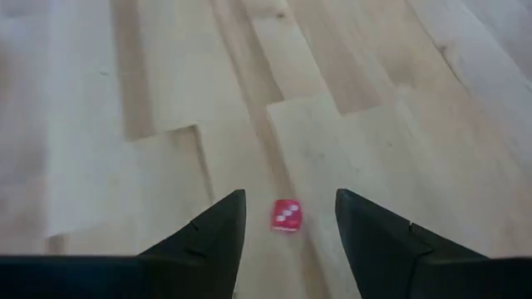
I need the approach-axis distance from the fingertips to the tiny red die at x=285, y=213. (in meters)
0.017 m forward.
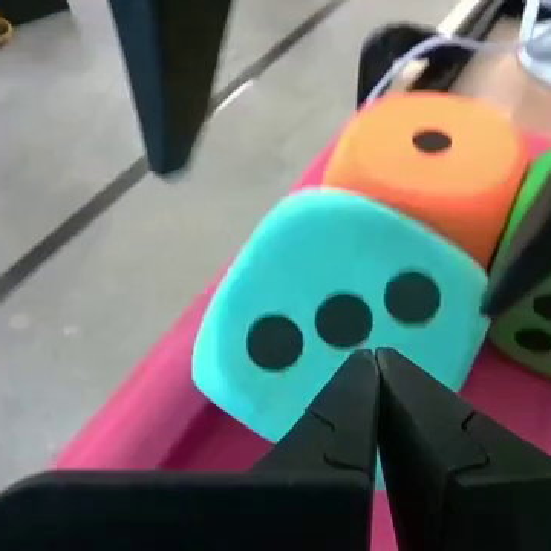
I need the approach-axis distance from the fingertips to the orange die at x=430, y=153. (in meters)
0.117 m forward.
